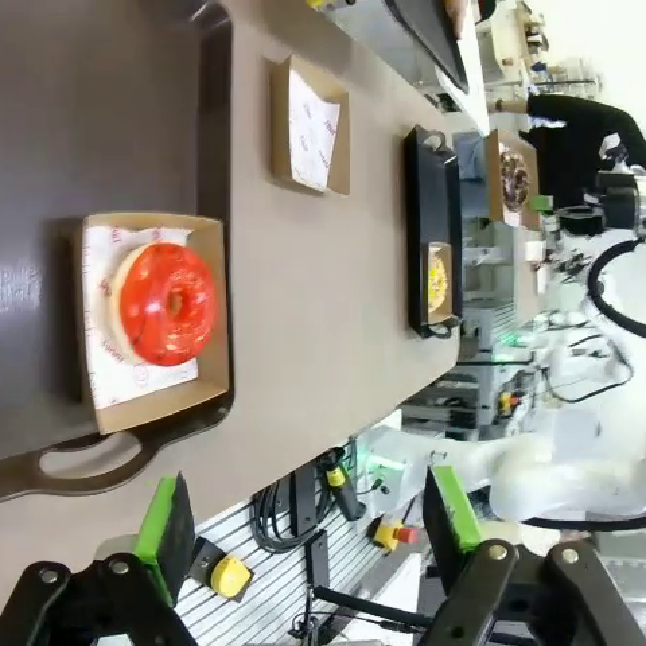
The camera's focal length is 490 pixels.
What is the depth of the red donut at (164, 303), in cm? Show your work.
Actual span ~ 9.1 cm
Edge pixels: (168, 242), (168, 366)
Apparent span = 366 - 242 = 124 px
Distance from the camera = focal length * actual span / apparent span = 490 * 9.1 / 124 = 36.0 cm
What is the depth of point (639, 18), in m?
3.172
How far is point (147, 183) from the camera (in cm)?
36.0
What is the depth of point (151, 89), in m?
0.352
